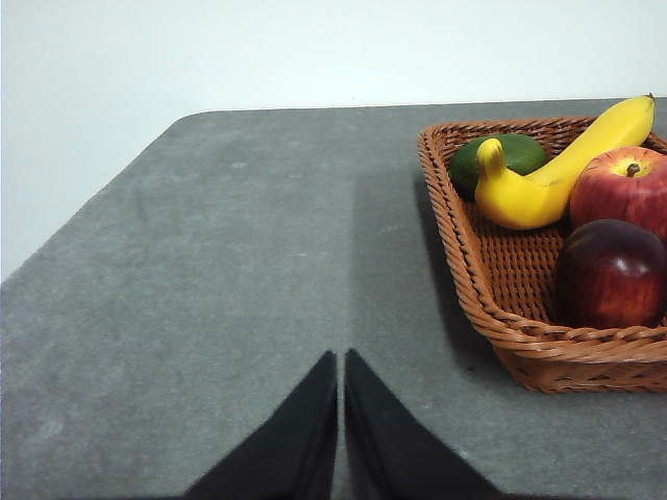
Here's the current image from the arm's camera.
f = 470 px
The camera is 208 mm above the table.
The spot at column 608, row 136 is 75 mm above the table.
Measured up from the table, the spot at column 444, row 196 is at 62 mm.
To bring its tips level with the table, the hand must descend 116 mm.
